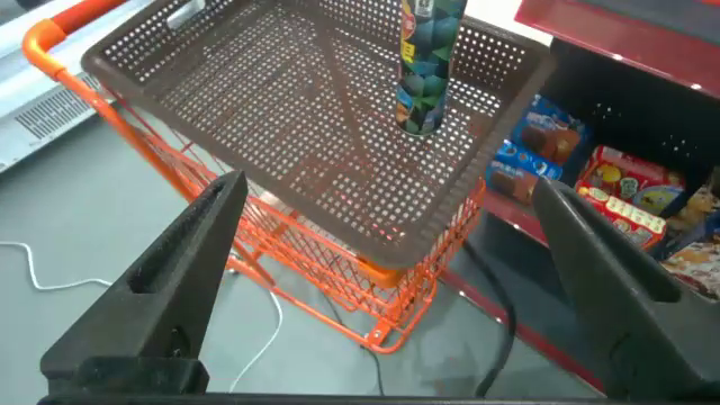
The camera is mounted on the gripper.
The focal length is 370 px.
- For this image, determine the depth of point column 99, row 244. [meters]
= 1.326
- Distance, point column 379, row 277 to point column 500, row 387, in meters?
= 0.823
- How far is point column 717, row 176 from me, looking through this camera, in meters?
= 0.625
- How far back from the lens is point column 138, row 308, in meters?
= 0.074
- What's the distance from my viewpoint to point column 379, row 277, in meters?
= 0.401
- Of point column 500, row 387 and point column 477, row 47, which has the smaller depth?
= point column 477, row 47
- Looking at this photo, what's the depth of point column 691, row 119, in meters?
= 0.639
